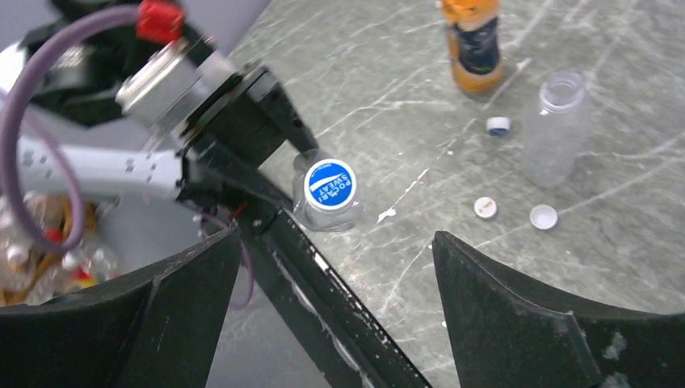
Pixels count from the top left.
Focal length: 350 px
From the camera's view, can you rule out the blue-topped cap seen at (329, 178) being to the left of the bottle seen at (555, 117)?
=> no
Seen from the camera, in which direction would pushing the blue-topped cap seen at (329, 178) sideways first bring it nearer to the bottle seen at (555, 117): right or left?
=> right
Assuming identical actual sizes, which would cover more pixels: the bottle seen at (555, 117) or the blue-topped cap seen at (329, 178)?
=> the blue-topped cap
Would the bottle seen at (555, 117) lead if the blue-topped cap seen at (329, 178) and the bottle seen at (555, 117) got reeled in toward the camera together?
=> no
